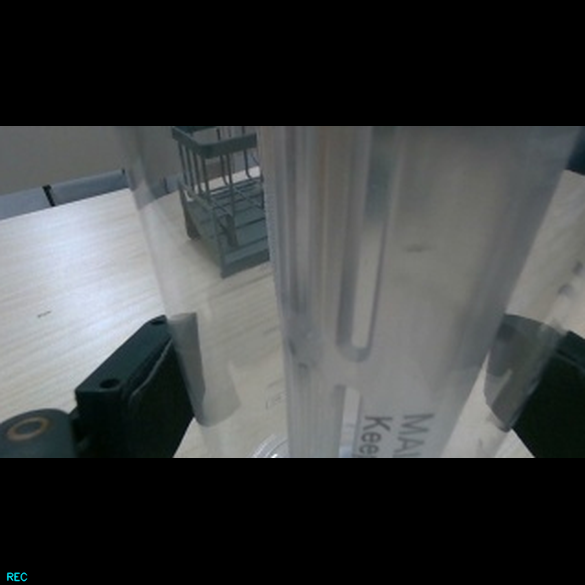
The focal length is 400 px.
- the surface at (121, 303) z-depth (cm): 30
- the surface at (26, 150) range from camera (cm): 138
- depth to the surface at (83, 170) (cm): 149
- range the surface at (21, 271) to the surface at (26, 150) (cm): 131
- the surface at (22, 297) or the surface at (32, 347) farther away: surface at (22, 297)
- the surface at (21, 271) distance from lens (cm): 34
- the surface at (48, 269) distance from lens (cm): 34
